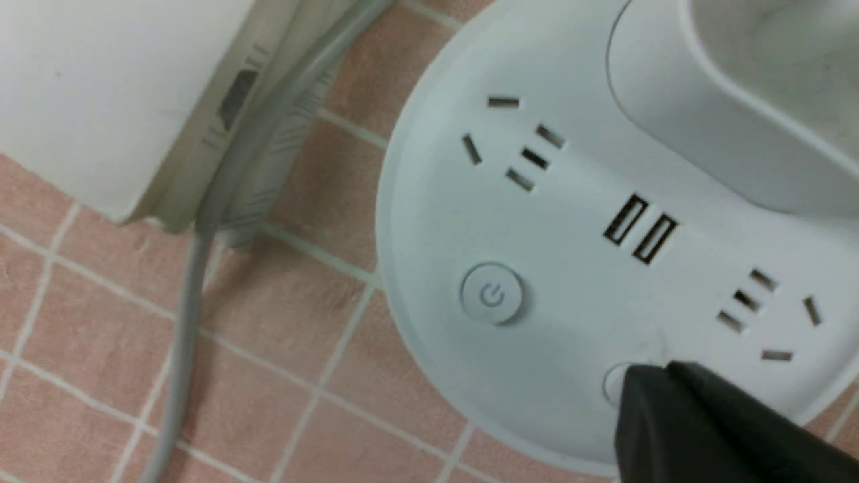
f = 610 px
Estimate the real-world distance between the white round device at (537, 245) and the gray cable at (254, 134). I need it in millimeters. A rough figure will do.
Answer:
around 84 millimeters
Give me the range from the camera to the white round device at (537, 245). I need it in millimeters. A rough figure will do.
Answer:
around 153 millimeters
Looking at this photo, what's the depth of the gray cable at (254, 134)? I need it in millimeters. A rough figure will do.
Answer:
around 170 millimeters
